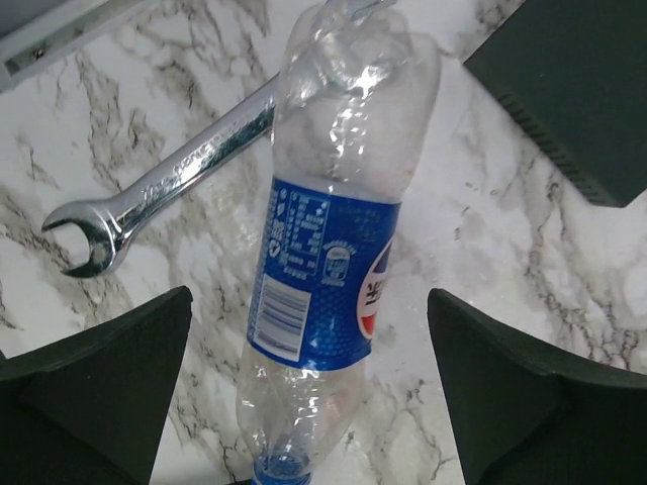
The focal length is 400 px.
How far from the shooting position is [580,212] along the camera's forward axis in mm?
206

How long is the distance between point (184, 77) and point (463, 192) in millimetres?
158

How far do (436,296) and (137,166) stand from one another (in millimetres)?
171

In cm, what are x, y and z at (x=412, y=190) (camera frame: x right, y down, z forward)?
(4.5, -3.0, 20.8)

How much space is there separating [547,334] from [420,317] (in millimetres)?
71

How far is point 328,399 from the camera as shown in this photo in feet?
0.586

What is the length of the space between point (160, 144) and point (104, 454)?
163mm

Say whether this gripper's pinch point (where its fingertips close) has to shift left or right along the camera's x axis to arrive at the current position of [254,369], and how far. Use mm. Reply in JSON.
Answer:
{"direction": "left", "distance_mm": 26}

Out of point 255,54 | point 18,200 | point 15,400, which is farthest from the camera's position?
point 18,200

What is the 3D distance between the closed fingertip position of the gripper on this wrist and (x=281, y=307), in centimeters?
1.8

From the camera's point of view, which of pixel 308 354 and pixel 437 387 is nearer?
pixel 308 354

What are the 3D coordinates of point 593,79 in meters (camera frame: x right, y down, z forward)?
(0.118, -0.074, 0.173)

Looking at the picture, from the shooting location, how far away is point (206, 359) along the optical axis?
231mm

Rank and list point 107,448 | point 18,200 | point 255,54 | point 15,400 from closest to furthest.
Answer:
point 15,400 < point 107,448 < point 255,54 < point 18,200

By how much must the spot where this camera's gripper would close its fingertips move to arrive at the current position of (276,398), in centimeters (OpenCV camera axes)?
(-1.6, 5.0, 3.0)

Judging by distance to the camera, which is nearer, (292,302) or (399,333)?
(292,302)

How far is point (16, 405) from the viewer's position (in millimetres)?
65

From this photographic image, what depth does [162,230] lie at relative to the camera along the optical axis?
0.220 m

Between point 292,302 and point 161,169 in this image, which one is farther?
point 161,169

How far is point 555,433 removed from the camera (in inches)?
2.66

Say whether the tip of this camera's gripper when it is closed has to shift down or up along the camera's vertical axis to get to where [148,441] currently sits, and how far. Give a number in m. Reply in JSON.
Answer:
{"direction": "down", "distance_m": 0.037}

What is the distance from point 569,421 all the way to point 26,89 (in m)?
0.274

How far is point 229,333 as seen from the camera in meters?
0.228

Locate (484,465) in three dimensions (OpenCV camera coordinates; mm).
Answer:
(39, 54, 97)

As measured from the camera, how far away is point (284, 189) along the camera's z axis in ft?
0.506

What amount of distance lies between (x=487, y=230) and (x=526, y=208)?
0.074ft

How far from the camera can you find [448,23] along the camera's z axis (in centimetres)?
19.3
